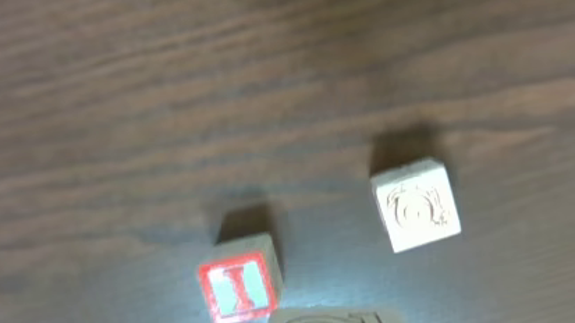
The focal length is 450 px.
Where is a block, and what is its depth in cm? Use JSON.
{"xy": [411, 190], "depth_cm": 18.8}
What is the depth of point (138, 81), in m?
0.206
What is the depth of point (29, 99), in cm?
20.8
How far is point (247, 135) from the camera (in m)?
0.212
